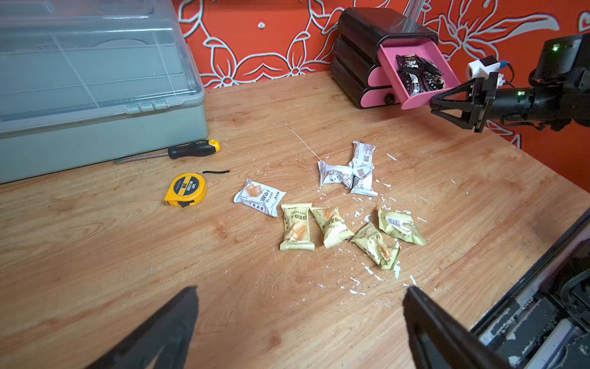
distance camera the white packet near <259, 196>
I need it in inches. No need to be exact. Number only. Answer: 14
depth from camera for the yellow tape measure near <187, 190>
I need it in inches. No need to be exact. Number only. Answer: 14
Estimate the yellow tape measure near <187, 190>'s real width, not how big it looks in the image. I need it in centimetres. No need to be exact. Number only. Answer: 6
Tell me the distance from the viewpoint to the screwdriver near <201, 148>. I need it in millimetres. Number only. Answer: 419
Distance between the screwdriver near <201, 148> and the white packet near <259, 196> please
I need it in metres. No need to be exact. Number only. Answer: 0.16
